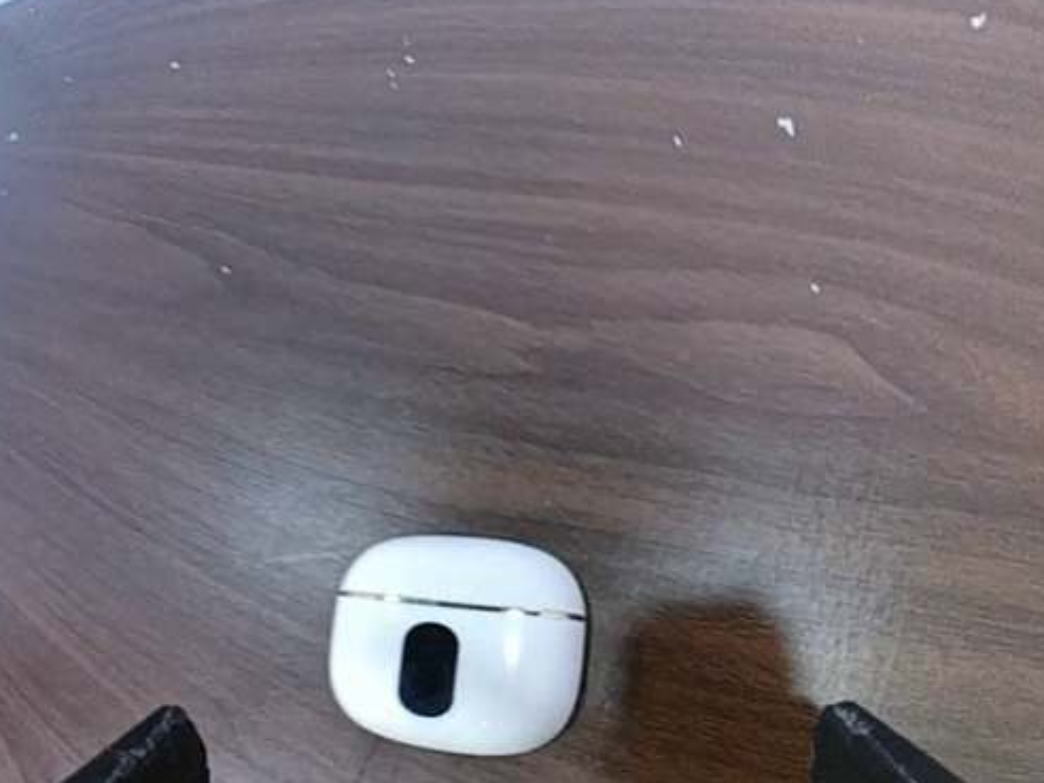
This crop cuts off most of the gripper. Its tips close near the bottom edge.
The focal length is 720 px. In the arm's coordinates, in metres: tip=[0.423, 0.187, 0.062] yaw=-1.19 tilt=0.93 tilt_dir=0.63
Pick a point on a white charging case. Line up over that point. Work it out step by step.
White charging case: at (459, 631)
Going straight down, the gripper lands at: (586, 747)
Offset right in the picture ≈ -0.017 m
Offset up in the picture ≈ 0.024 m
Picture right, in the arm's axes = (cos(yaw), sin(yaw)) = (cos(-1.19), sin(-1.19)) = (0.372, -0.928)
Picture up, in the arm's axes = (-sin(yaw), cos(yaw)) = (0.928, 0.372)
Move = offset right · picture right + offset up · picture up = -0.017 · (0.372, -0.928) + 0.024 · (0.928, 0.372) = (0.016, 0.025) m
Goal = tip + move = (0.423, 0.187) + (0.016, 0.025) = (0.439, 0.212) m
Length of the move = √(0.016² + 0.025²) = 0.030 m
Lined up before moving (within 0.02 m)? 0.030 ≥ 0.02, so no
